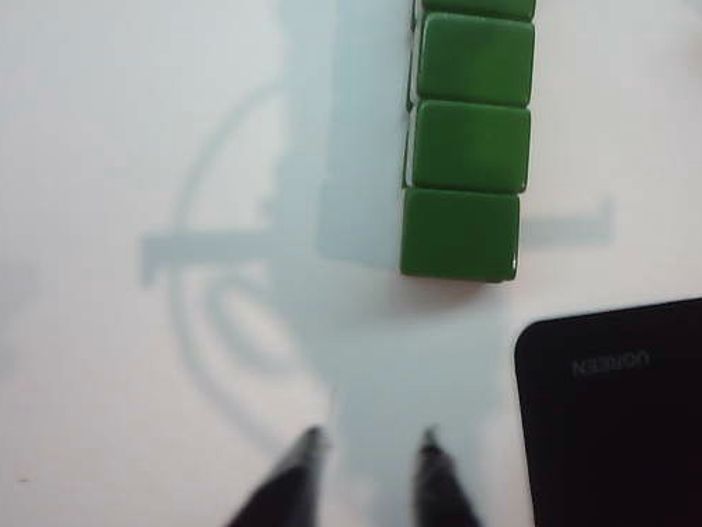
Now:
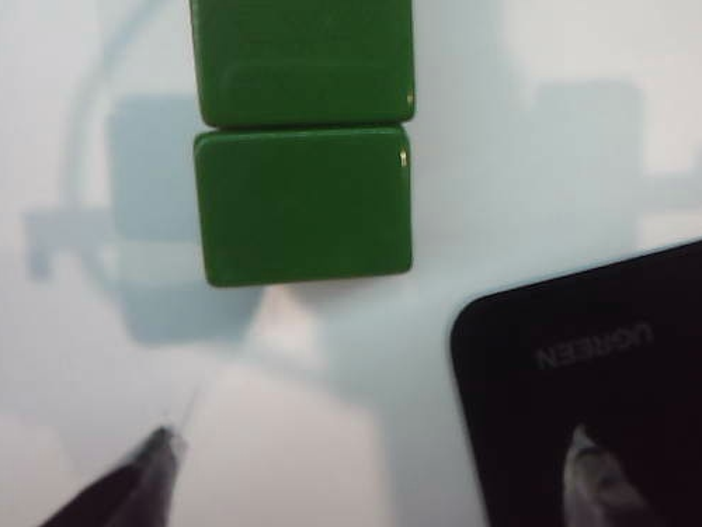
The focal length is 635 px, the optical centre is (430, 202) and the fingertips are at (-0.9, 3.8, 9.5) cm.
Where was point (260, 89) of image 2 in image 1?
[448, 166]
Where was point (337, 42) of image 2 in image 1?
[490, 147]
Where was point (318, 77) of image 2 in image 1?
[478, 164]
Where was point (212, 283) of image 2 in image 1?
[403, 273]
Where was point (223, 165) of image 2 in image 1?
[423, 205]
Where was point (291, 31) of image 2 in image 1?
[467, 138]
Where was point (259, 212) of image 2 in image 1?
[436, 234]
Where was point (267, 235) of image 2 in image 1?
[438, 248]
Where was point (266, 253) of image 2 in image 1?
[435, 259]
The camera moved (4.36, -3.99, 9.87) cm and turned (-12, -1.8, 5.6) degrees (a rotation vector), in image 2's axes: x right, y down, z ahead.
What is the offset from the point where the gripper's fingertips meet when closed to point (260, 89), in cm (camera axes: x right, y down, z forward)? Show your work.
Match in image 1: (448, 166)
Lens distortion: small
Without the rotation = (448, 166) rotated by (12, 1.8, -5.6) degrees = (459, 26)
Parallax in x = 459 - 260 = 199 px
Pixels from centre = 459 - 430 = 29 px
Depth = (focal length * move right - pixels from centre * move ahead) / parallax = (635 * 4.36 - 29 * 9.87) / 199 = (2768.6 - 286.23) / 199 = 2482.37 / 199 = 12.5 cm
Right of the camera = (x - centre x) * depth / focal length = (260 - 430) * 12.5 / 635 = -3.3 cm
Down from the camera = (y - centre y) * depth / focal length = (89 - 202) * 12.5 / 635 = -2.2 cm
Offset = (right, down, depth) - fingertips = (-3.3, -2.2, 12.5) - (-0.9, 3.8, 9.5) = (-2.4, -6.0, 3.0) cm
Between the fingers? no
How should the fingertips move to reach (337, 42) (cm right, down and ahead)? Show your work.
Match in image 1: (490, 147)
Lens distortion: small
Without the rotation = (490, 147) rotated by (12, 1.8, -5.6) degrees = (501, 1)
Parallax in x = 501 - 337 = 164 px
Pixels from centre = 501 - 430 = 71 px
Depth = (focal length * move right - pixels from centre * move ahead) / parallax = (635 * 4.36 - 71 * 9.87) / 164 = (2768.6 - 700.77) / 164 = 2067.83 / 164 = 12.6 cm
Right of the camera = (x - centre x) * depth / focal length = (337 - 430) * 12.6 / 635 = -1.8 cm
Down from the camera = (y - centre y) * depth / focal length = (42 - 202) * 12.6 / 635 = -3.2 cm
Offset = (right, down, depth) - fingertips = (-1.8, -3.2, 12.6) - (-0.9, 3.8, 9.5) = (-0.9, -7.0, 3.1) cm
Between the fingers? no
